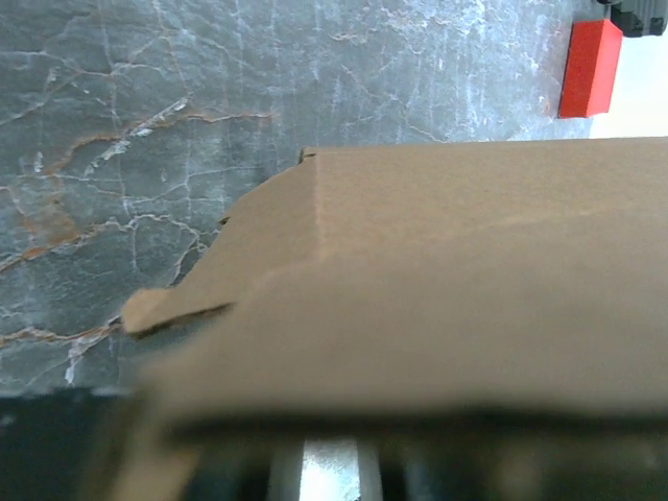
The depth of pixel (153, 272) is 113mm.
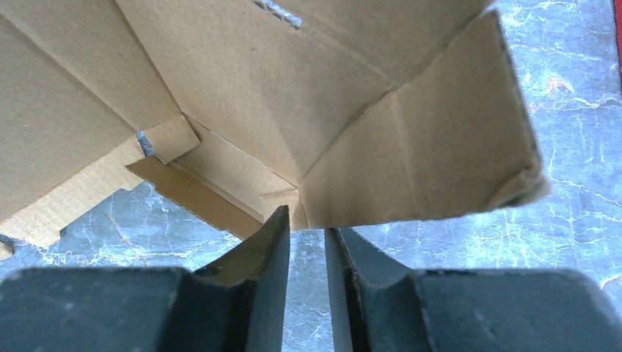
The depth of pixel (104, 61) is 101mm.
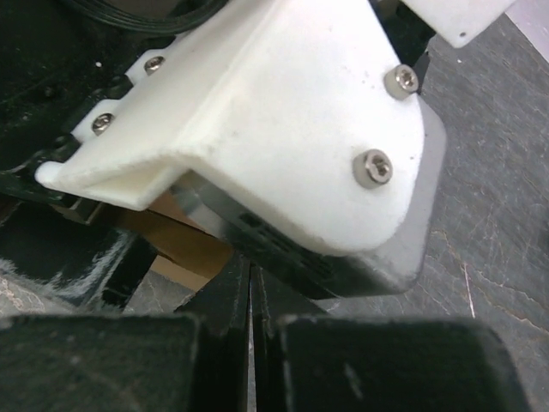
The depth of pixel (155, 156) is 59mm.
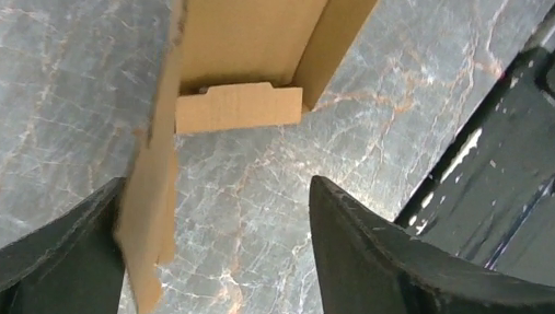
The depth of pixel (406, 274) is 80mm.
